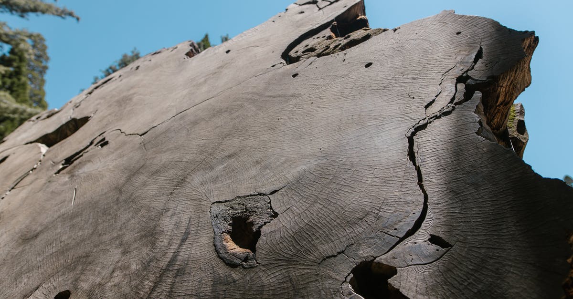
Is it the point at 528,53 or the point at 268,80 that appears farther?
the point at 268,80

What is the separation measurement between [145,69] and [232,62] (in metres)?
0.94

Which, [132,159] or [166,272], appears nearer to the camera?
[166,272]

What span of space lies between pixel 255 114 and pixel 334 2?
3.61 feet

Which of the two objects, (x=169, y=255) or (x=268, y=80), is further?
(x=268, y=80)

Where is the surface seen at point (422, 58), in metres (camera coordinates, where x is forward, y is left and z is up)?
(1.23, -0.46, 0.31)

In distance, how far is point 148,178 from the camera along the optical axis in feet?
4.40

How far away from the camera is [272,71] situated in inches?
63.5

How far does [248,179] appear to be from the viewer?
110 centimetres

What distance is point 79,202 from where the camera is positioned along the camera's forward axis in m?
1.42

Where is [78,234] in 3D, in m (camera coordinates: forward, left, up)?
(1.26, 0.72, -0.29)

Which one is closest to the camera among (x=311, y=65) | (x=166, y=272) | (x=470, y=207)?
(x=470, y=207)

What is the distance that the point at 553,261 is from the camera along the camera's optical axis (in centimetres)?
63

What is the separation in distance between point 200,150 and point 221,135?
0.10m

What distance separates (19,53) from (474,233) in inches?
276

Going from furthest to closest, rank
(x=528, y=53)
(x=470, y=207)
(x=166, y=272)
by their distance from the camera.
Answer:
1. (x=528, y=53)
2. (x=166, y=272)
3. (x=470, y=207)

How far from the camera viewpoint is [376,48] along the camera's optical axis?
1.40 meters

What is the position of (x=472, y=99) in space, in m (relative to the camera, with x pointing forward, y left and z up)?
(1.00, -0.51, 0.14)

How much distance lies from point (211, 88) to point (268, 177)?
0.83 metres

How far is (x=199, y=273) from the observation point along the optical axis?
3.06ft

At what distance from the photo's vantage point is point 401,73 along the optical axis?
47.7 inches

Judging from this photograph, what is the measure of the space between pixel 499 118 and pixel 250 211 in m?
0.89

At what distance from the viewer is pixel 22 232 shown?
142 cm
